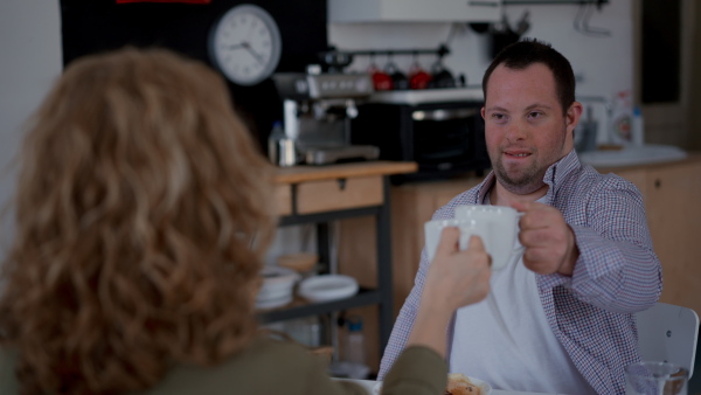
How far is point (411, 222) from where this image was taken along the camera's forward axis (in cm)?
381

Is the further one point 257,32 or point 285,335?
point 257,32

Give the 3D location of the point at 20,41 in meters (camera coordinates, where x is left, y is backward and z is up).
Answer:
(1.24, -3.35, 0.59)

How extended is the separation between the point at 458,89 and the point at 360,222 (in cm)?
75

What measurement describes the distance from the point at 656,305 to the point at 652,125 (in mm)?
4130

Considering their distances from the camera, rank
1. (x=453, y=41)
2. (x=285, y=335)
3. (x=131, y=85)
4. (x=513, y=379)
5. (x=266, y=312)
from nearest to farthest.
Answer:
(x=131, y=85) → (x=285, y=335) → (x=513, y=379) → (x=266, y=312) → (x=453, y=41)

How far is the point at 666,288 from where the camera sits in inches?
175

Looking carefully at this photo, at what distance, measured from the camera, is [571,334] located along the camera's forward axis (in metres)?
1.69

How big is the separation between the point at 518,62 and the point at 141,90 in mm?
1236

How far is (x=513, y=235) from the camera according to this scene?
1.22 m

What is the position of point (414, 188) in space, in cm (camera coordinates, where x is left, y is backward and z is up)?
(-27, -379, 4)

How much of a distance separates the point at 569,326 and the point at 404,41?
9.45 feet

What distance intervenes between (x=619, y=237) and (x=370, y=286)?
2364 millimetres

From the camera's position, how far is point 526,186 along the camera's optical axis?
6.35 feet

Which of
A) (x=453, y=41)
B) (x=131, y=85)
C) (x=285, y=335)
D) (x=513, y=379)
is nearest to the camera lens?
(x=131, y=85)

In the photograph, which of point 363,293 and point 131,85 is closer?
point 131,85

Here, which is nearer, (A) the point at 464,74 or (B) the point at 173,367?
(B) the point at 173,367

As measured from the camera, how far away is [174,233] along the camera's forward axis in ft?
2.89

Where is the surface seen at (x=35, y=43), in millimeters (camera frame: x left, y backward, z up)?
(1197, -3381, 584)

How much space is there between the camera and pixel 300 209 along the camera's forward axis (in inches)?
134

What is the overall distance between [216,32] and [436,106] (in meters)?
0.99

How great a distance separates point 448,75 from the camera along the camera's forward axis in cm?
426

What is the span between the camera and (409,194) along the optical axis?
3.79 m
